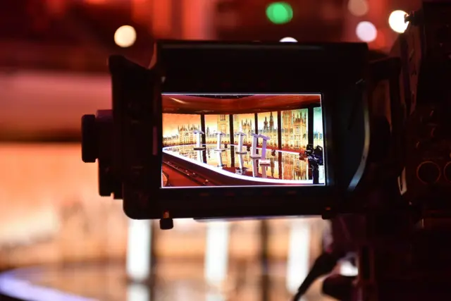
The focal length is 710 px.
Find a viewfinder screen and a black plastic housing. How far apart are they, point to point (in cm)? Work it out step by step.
Viewfinder screen: pixel (242, 140), depth ≈ 68.9 cm
Black plastic housing: pixel (232, 79), depth ≈ 68.4 cm
Difference across the image ≈ 6.0 cm
Depth difference = 68.9 - 68.4 = 0.5 cm
Distance = √(difference across the image² + depth difference²) = √(6.0² + 0.5²) = 6.0 cm
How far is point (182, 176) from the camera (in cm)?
67.2
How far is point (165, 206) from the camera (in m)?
0.660
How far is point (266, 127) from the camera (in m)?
0.694
